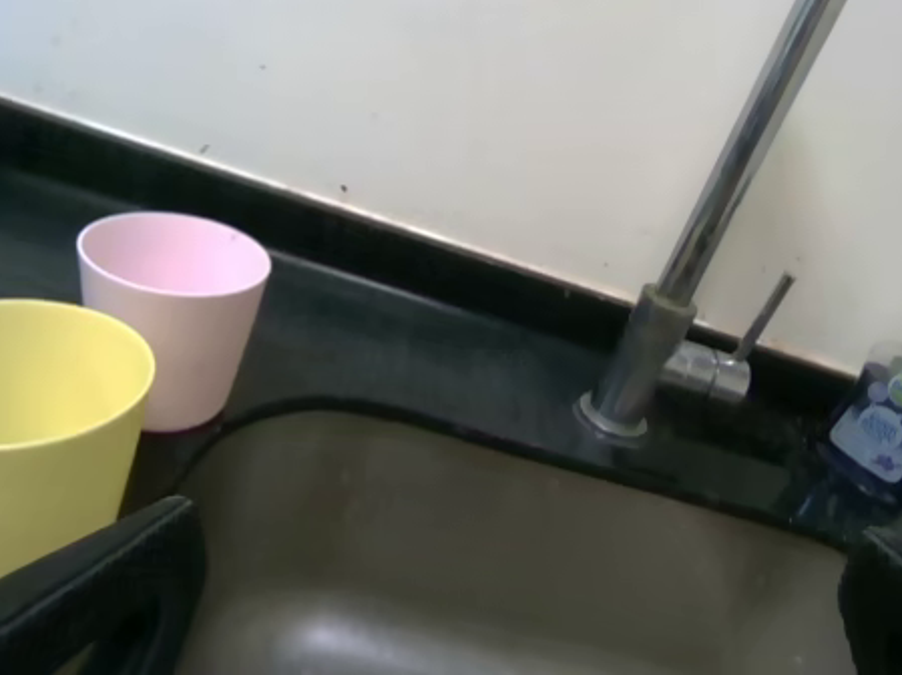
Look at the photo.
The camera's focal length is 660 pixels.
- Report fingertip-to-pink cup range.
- 23.5 cm
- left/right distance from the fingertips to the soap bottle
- Right: 24.8 cm
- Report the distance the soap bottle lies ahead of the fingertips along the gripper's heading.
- 29.1 cm
